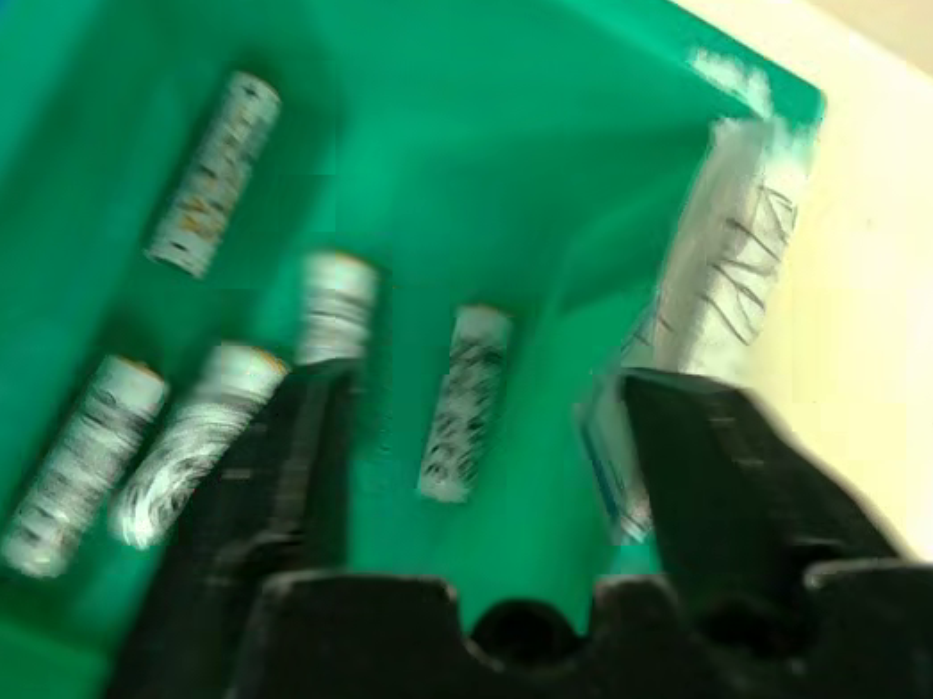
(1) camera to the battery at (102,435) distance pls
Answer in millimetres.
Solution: About 173 mm.
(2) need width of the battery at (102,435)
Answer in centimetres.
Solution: Best guess: 1.7 cm.
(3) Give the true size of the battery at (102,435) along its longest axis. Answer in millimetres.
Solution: It's 57 mm long.
